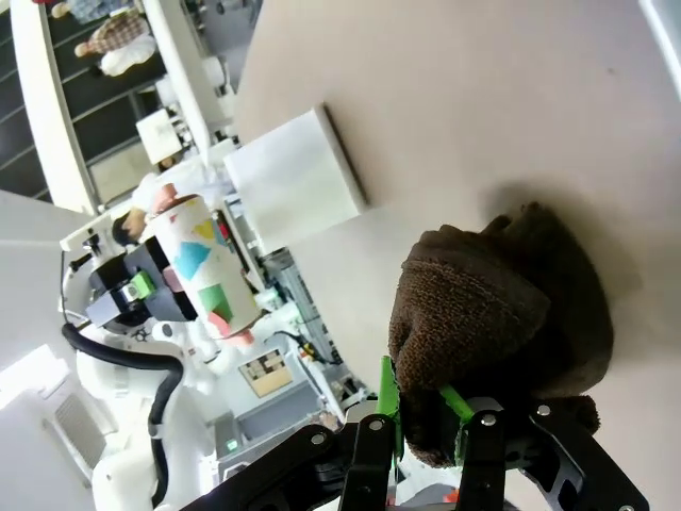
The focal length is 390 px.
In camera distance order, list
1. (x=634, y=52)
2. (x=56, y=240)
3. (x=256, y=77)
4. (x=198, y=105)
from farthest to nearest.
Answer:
(x=56, y=240) > (x=198, y=105) > (x=256, y=77) > (x=634, y=52)

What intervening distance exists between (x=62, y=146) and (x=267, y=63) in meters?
6.399

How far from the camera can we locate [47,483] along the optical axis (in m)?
1.580

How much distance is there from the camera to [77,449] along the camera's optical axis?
6.877ft

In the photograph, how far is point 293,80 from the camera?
0.361 m

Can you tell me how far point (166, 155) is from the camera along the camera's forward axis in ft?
13.914

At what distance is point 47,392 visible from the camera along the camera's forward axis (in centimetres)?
214.0

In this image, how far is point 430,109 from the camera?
0.205 metres

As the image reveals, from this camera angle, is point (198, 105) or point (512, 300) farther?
point (198, 105)

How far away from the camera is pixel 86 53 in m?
3.541

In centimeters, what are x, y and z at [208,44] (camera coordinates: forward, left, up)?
(365.7, 140.6, 247.0)

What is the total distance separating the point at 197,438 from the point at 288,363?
292.6 centimetres

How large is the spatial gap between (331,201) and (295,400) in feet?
17.808

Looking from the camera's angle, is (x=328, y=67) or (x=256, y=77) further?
(x=256, y=77)

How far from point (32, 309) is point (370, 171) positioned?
3365 mm

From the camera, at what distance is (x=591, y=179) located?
0.430 feet

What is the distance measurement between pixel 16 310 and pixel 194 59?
2.361 m

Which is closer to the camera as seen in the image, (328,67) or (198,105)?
(328,67)

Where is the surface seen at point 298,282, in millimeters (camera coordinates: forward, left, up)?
(2093, 198, -83)

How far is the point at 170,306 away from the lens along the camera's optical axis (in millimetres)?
325

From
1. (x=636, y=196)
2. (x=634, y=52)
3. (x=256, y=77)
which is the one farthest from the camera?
(x=256, y=77)

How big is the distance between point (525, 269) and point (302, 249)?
537mm

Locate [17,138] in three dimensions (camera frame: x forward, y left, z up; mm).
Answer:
(4512, 5151, 2083)
